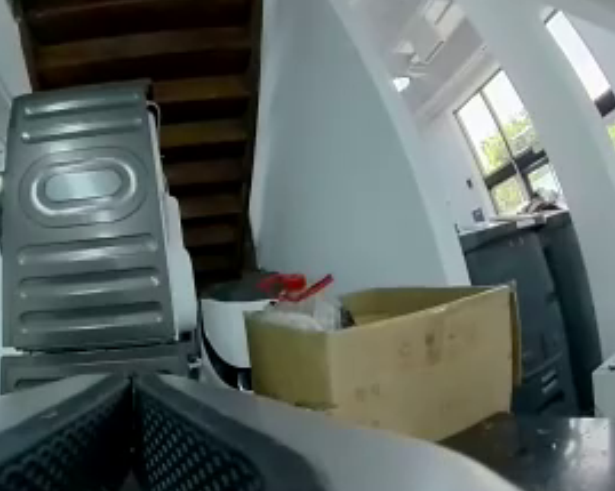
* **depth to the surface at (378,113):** 1.30 metres.
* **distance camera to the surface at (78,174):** 0.82 metres.
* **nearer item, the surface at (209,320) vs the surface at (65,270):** The surface at (65,270).
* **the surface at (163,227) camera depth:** 0.89 metres.
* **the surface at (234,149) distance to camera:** 2.23 metres.
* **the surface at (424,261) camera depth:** 1.24 metres.
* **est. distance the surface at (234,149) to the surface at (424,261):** 1.46 metres.
